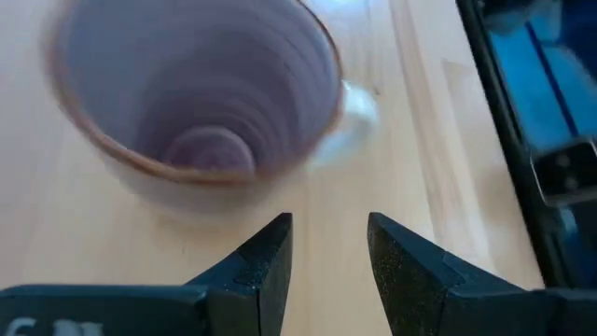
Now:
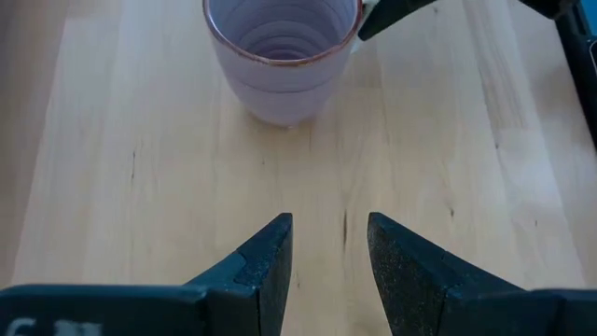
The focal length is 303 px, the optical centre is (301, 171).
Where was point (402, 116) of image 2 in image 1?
[330, 222]
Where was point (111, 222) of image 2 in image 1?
out of view
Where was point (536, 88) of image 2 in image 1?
[481, 194]
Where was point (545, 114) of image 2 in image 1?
[491, 227]
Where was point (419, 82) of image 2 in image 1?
[354, 177]
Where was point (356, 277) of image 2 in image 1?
out of view
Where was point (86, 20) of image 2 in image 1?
out of view
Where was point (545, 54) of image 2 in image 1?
[487, 155]
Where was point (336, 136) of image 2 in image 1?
hidden
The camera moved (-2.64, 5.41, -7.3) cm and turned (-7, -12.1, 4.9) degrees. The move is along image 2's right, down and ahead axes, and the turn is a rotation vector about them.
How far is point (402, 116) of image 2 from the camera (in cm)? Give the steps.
In image 1: (330, 222)
Lens distortion: small
Corrected for the turn = (330, 222) rotated by (7, 12.1, -4.9) degrees = (399, 180)
Parallax in y = 180 - 116 = 64 px
Pixels from centre = 180 - 171 = 9 px
Depth = (focal length × move down - pixels from centre × move ahead) / parallax = (303 × 5.41 - 9 × (-7.3)) / 64 = (1639.23 - (-65.7)) / 64 = 1704.93 / 64 = 26.6 cm
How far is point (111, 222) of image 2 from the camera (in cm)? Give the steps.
In image 1: out of view, so can't triangulate
Estimated depth ≈ 22.4 cm
